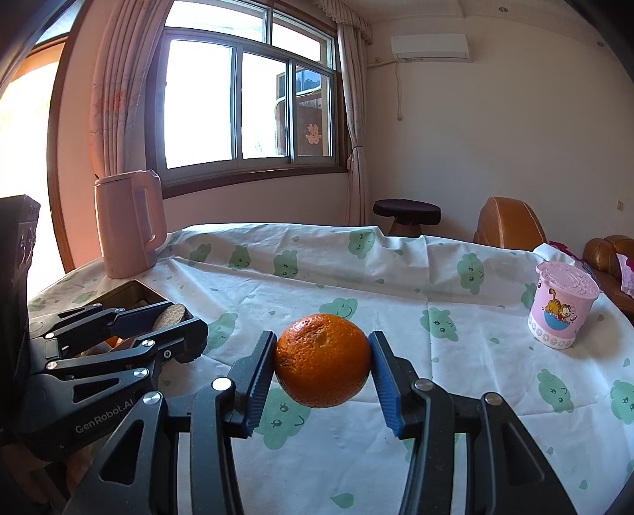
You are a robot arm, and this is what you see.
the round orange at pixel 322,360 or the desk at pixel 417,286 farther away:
desk
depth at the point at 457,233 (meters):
2.121
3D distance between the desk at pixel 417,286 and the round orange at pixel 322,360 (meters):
0.268
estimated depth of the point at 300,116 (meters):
1.838
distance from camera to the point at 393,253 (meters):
0.349
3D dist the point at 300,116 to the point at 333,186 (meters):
0.722
